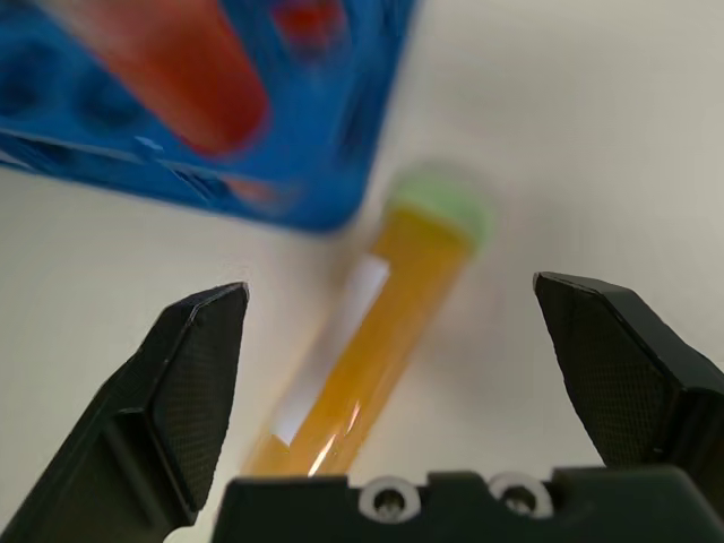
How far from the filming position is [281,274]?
0.165 metres

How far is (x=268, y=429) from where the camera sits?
152mm

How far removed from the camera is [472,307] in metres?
0.145

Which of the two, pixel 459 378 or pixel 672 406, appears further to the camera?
pixel 459 378

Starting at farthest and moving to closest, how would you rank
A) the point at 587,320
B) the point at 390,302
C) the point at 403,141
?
the point at 403,141 > the point at 390,302 > the point at 587,320

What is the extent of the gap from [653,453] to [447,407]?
0.251ft

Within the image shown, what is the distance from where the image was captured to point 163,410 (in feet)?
0.209

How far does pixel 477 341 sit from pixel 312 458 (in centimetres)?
6.1

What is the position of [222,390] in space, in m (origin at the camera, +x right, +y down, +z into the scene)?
(-0.026, 0.024, 0.086)

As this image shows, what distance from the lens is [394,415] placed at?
143mm

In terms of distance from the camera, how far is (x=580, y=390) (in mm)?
85

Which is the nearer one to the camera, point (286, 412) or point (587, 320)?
point (587, 320)

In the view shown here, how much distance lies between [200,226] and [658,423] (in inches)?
6.21

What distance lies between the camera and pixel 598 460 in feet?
0.398

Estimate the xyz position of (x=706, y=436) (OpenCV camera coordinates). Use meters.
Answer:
(0.049, 0.023, 0.061)

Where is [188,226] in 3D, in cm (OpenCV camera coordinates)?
(-6.5, -1.7, 17.6)

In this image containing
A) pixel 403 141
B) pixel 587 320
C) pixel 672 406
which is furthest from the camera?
pixel 403 141

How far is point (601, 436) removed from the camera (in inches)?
3.08

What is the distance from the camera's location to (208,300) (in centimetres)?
8.4

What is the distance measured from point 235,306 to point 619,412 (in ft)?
0.251

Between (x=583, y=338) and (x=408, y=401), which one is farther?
(x=408, y=401)

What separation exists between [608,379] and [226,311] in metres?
0.073
